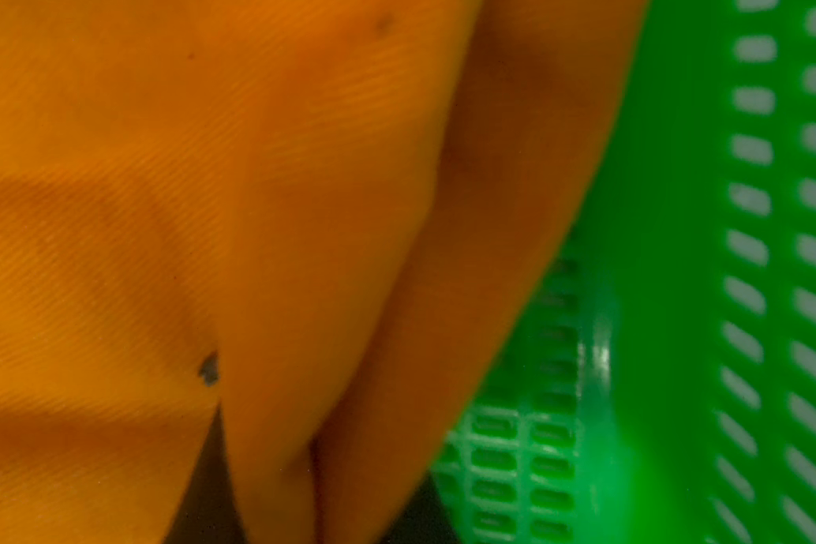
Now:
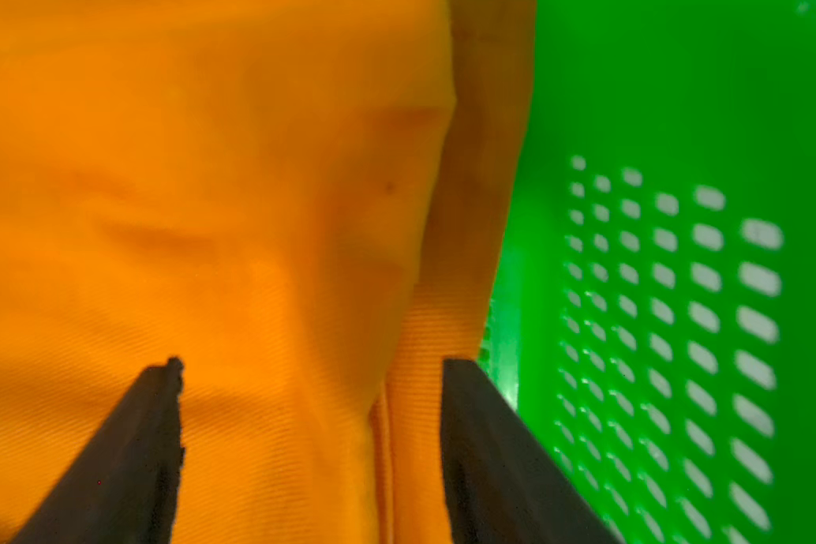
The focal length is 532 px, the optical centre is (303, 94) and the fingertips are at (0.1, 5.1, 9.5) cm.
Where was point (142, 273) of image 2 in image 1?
out of view
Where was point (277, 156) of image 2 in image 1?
[172, 6]
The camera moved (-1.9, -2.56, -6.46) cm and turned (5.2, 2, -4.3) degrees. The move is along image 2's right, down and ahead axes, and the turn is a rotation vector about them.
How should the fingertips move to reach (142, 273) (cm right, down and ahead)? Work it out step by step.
Match in image 1: out of view, so can't triangulate
Depth by eye ≈ 16.7 cm
Right of the camera ≈ -5.1 cm
Down from the camera ≈ 5.3 cm
Offset = (right, down, depth) - fingertips = (-5.1, 5.3, 16.7) - (0.1, 5.1, 9.5) = (-5.2, 0.2, 7.2) cm
Would the fingertips close on that exact spot? no
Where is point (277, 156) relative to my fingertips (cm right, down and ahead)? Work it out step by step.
Match in image 1: (172, 6)
Lens distortion: small
Corrected for the turn = (172, 6) rotated by (-5.2, -2, 4.3) degrees = (159, 44)
Shift in x = 159 - 277 = -118 px
Pixels from centre = 159 - 303 = -144 px
Depth = (focal length × move right - pixels from centre × move ahead) / shift = (532 × (-1.9) - (-144) × (-6.46)) / (-118) = (-1010.8 - 930.24) / (-118) = -1941.04 / (-118) = 16.4 cm
Right of the camera = (x - centre x) × depth / focal length = (277 - 303) × 16.4 / 532 = -0.8 cm
Down from the camera = (y - centre y) × depth / focal length = (156 - 94) × 16.4 / 532 = 1.9 cm
Offset = (right, down, depth) - fingertips = (-0.8, 1.9, 16.4) - (0.1, 5.1, 9.5) = (-0.9, -3.2, 6.9) cm
Would the fingertips close on that exact spot? no
